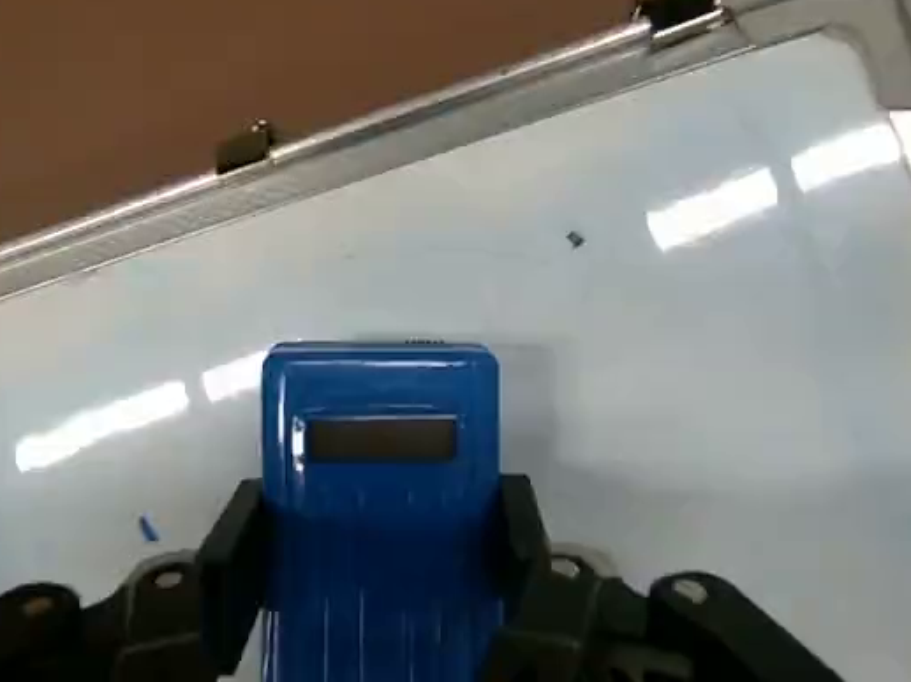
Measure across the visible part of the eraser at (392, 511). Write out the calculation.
Actual span ~ 4.3 cm
Edges: (276, 512), (491, 511)
Apparent span = sqrt((491 - 276)**2 + (512 - 511)**2) = 215 px
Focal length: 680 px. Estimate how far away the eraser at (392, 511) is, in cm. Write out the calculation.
Distance = focal length * actual span / apparent span = 680 * 4.3 / 215 = 13.6 cm
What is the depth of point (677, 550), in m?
0.160
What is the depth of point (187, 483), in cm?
19.0
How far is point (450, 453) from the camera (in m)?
0.135
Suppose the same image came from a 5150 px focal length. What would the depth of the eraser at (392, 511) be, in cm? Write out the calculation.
Distance = focal length * actual span / apparent span = 5150 * 4.3 / 215 = 103.0 cm
